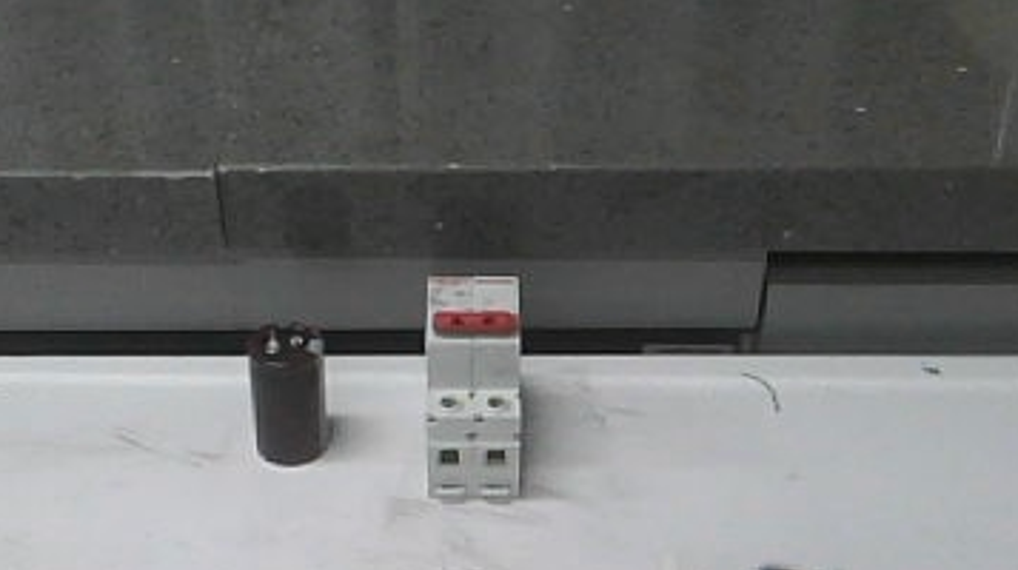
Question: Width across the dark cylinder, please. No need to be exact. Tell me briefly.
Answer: Probably around 1 inch.

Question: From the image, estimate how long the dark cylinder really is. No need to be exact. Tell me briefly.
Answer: Roughly 2 inches at its longest.

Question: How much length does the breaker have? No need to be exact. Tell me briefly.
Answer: It's about 3 inches long.

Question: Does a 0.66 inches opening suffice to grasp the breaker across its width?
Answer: no

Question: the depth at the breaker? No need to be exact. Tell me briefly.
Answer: Looks like 20 inches.

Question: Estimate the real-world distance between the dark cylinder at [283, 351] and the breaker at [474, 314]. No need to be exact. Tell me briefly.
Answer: It comes to 3 inches.

